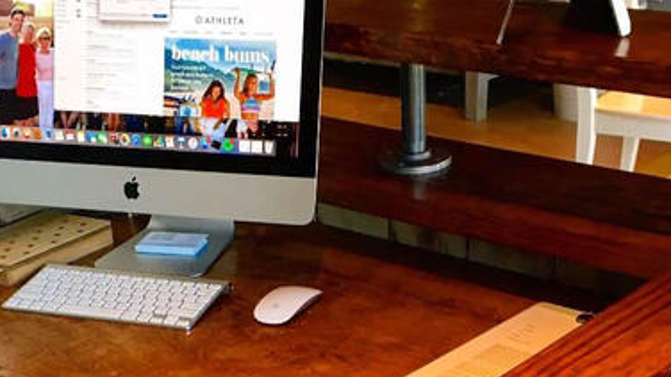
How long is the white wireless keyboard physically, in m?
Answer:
0.27 m end to end.
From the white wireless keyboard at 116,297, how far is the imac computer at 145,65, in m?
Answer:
0.31 m or so.
